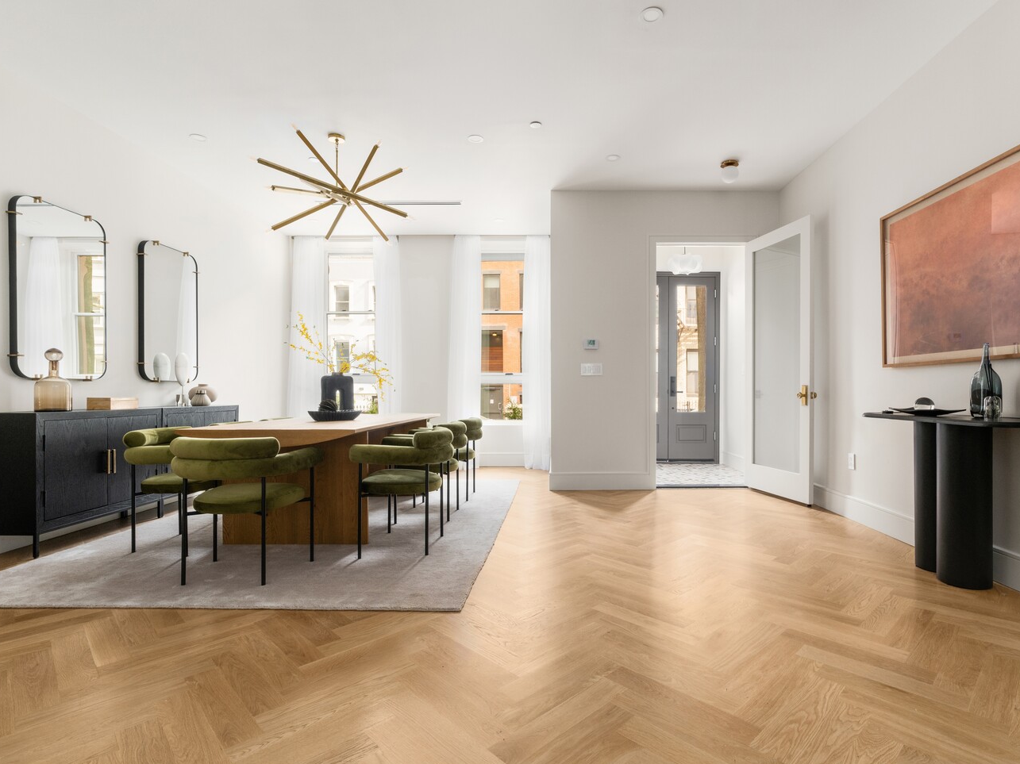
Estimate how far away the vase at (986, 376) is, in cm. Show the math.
Opposite edges: (986, 343), (986, 418)
Real size ≈ 38.5 cm
Size in the image = 418 − 343 = 75 px
Focal length ≈ 530 px
Depth = focal length × real size ÷ size in the image = 530 × 38.5 ÷ 75 = 272.1 cm
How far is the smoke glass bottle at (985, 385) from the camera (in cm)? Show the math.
Opposite edges: (986, 343), (985, 418)
Real size ≈ 38.4 cm
Size in the image = √((986 − 985)² + (418 − 343)²) = 75 px
Depth = focal length × real size ÷ size in the image = 530 × 38.4 ÷ 75 = 271.4 cm
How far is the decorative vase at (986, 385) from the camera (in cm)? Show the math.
Opposite edges: (986, 343), (986, 418)
Real size ≈ 38.4 cm
Size in the image = 418 − 343 = 75 px
Depth = focal length × real size ÷ size in the image = 530 × 38.4 ÷ 75 = 271.4 cm
